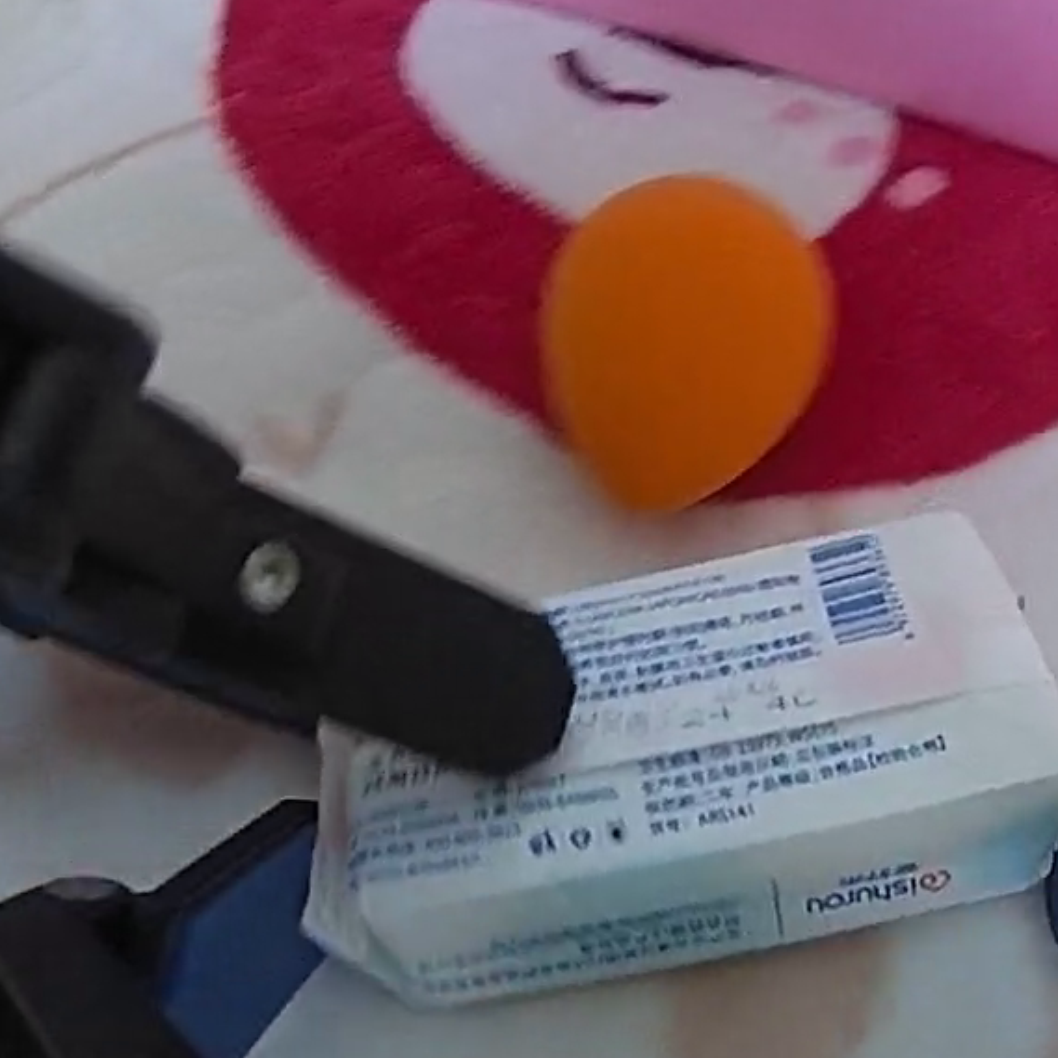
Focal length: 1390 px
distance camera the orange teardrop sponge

186 millimetres.

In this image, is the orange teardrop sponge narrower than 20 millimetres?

No.

